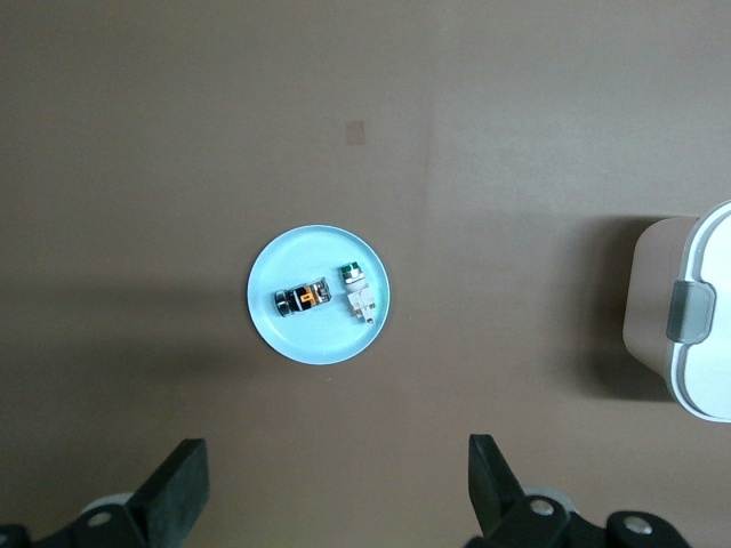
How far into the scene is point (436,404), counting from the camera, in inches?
Approximately 24.3 inches.

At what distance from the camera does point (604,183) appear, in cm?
Approximately 57.7 centimeters.

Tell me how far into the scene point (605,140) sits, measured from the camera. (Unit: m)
Approximately 0.569 meters.

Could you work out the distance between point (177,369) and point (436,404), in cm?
Approximately 36.0 centimeters.

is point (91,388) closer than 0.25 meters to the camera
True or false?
False.

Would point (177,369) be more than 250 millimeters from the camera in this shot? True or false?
True.

